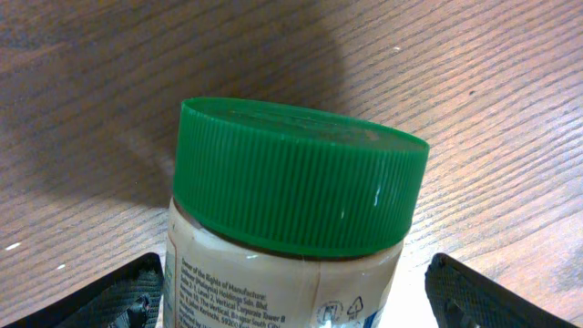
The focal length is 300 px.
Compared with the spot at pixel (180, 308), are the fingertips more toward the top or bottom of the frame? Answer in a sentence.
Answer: The fingertips are nearer the top of the frame than the spot at pixel (180, 308).
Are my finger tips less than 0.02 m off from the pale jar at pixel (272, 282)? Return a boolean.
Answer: false
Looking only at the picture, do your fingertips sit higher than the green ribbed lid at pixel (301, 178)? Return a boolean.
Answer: False.
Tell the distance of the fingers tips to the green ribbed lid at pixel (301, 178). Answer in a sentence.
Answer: The green ribbed lid at pixel (301, 178) lies roughly 49 mm from the fingertips.
